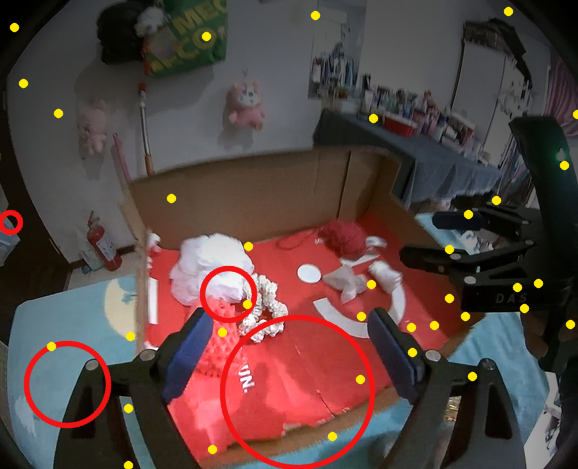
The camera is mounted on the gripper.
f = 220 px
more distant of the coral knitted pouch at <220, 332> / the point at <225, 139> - the point at <225, 139>
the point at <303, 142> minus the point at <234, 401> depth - 97 centimetres
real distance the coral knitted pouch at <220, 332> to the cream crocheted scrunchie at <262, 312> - 7 centimetres
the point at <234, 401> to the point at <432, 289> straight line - 28 centimetres
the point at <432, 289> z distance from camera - 26 centimetres
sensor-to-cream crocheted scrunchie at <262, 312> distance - 24 centimetres
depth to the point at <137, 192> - 20 centimetres
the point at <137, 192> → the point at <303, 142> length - 112 centimetres
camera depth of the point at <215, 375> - 19 centimetres
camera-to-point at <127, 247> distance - 116 centimetres
